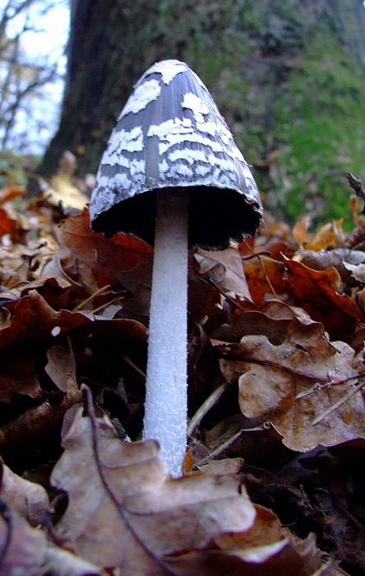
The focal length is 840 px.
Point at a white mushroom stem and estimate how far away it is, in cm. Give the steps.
Location: (168, 332)
Endpoints: (170, 188), (170, 472)
Size in pixels = 472 − 188 = 284 px
Physical size ≈ 9.6 cm
Distance from the camera = focal length × physical size / size in pixels = 840 × 9.6 / 284 = 28.4 cm
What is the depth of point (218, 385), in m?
0.30
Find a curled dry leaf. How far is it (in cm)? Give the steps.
Location: (140, 502)
Endpoints: (53, 474), (248, 528)
Size in pixels = √((248 − 53)² + (528 − 474)²) = 202 px
Physical size ≈ 5.2 cm
Distance from the camera = focal length × physical size / size in pixels = 840 × 5.2 / 202 = 21.6 cm
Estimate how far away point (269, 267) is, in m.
0.36
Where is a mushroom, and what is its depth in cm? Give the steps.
Location: (175, 215)
Endpoints: (172, 475), (175, 60)
Size in pixels = √((175 − 172)² + (475 − 60)²) = 415 px
Physical size ≈ 13.8 cm
Distance from the camera = focal length × physical size / size in pixels = 840 × 13.8 / 415 = 27.9 cm
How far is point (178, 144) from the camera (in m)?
0.27
